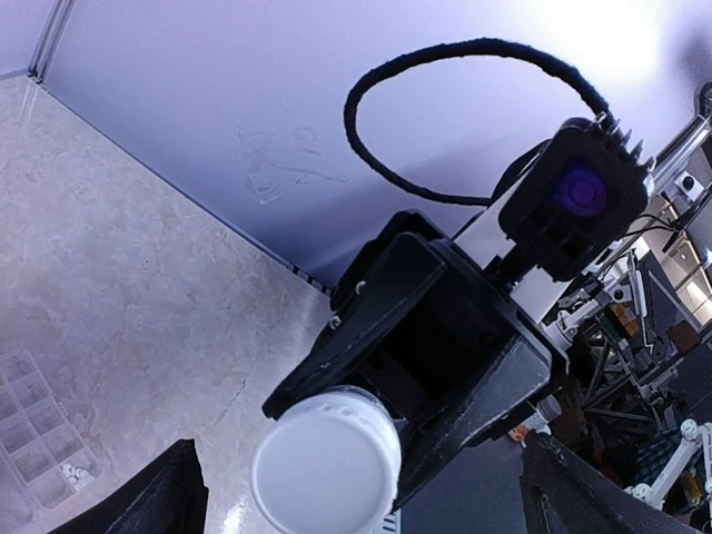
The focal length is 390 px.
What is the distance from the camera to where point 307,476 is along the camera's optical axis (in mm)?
68

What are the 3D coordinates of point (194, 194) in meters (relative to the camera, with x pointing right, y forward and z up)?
(-0.290, 0.652, 0.131)

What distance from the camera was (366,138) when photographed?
58.9 centimetres

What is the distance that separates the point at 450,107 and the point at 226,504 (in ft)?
1.913

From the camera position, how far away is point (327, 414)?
7.0cm

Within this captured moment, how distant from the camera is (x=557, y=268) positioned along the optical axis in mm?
118

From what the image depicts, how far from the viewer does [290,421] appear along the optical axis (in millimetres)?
71

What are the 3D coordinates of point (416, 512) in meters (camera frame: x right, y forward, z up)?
(0.074, 0.419, -0.303)

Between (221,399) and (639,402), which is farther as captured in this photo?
(639,402)

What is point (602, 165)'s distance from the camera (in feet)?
0.304

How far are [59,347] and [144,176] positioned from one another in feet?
1.066

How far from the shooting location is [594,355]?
3.492 metres

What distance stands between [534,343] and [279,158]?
55.6 centimetres

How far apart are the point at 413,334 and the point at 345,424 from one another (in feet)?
0.303

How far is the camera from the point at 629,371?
9.536 ft

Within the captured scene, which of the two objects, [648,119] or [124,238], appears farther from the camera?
[648,119]

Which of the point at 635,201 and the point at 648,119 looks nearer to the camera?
the point at 635,201

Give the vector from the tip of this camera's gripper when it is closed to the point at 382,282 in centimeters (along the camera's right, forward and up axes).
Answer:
(0.7, 3.2, 4.6)

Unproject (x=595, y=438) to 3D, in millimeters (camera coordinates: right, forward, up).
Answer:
(1970, 2623, -1415)

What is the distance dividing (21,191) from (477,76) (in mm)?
640

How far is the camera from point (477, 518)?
47.1 centimetres

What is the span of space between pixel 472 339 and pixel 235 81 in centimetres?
56.8

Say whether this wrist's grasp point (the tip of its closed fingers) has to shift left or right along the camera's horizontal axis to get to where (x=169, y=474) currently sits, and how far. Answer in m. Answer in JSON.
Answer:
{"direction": "left", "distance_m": 0.045}

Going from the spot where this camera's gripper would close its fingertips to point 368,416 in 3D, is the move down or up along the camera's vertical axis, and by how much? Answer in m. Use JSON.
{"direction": "up", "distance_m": 0.019}

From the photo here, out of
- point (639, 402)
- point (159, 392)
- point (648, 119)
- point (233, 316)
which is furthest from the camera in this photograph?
point (639, 402)

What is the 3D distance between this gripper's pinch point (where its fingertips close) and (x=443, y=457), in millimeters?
22

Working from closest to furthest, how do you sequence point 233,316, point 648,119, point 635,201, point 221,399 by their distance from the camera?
point 635,201, point 221,399, point 233,316, point 648,119
